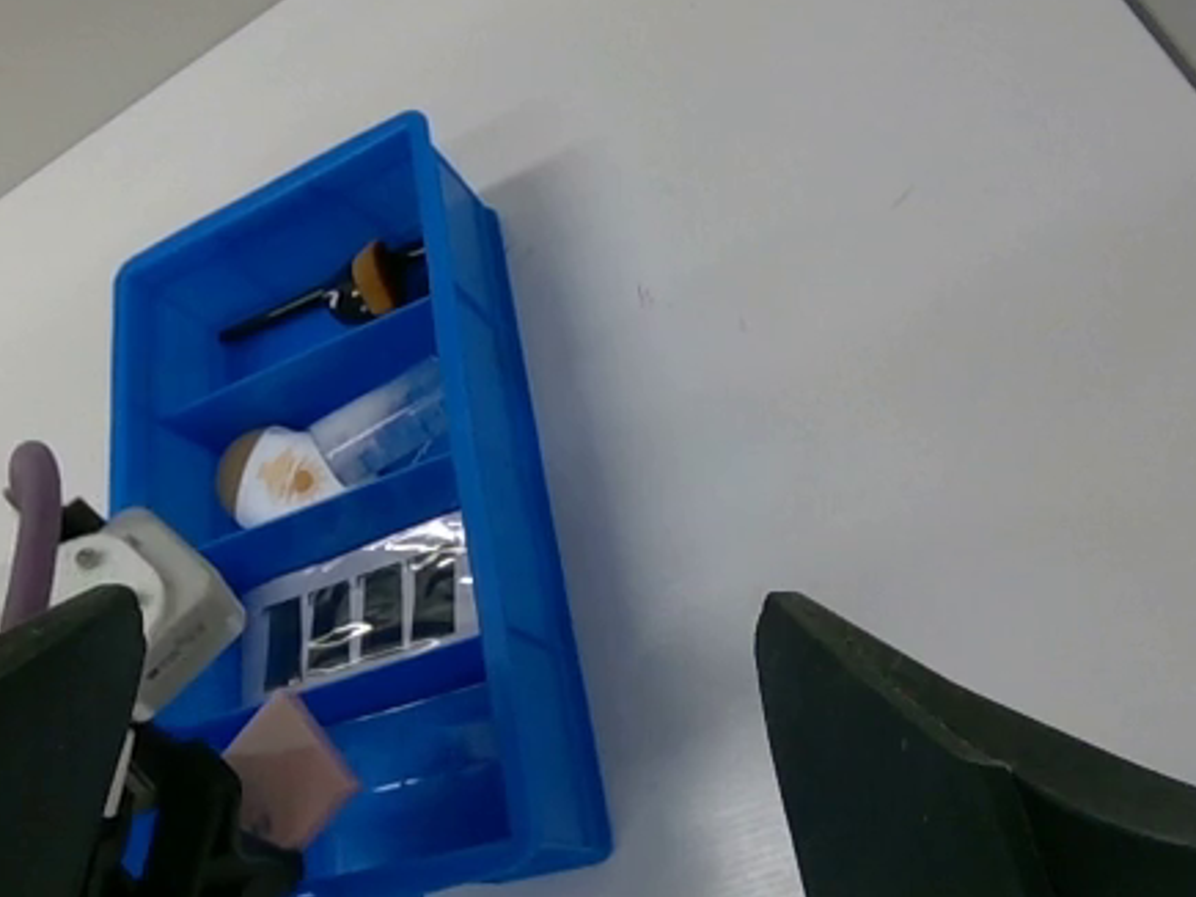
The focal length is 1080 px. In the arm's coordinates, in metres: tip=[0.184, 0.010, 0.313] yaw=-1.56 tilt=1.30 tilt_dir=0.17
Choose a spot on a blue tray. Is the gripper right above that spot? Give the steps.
Blue tray: pixel (466, 738)
Spot straight below the gripper: (882, 805)
Offset right in the picture ~ -0.171 m
Offset up in the picture ~ 0.035 m
Picture right, in the arm's axes = (cos(yaw), sin(yaw)) = (cos(-1.56), sin(-1.56)) = (0.011, -1.000)
Picture up, in the arm's axes = (-sin(yaw), cos(yaw)) = (1.000, 0.011)
Move = offset right * picture right + offset up * picture up = -0.171 * (0.011, -1.000) + 0.035 * (1.000, 0.011) = (0.033, 0.171) m
New position = tip + move = (0.184, 0.010) + (0.033, 0.171) = (0.217, 0.181) m
Distance to move = sqrt(0.033**2 + 0.171**2) = 0.174 m
Lined up (within 0.02 m)? 0.174 >= 0.02, so no
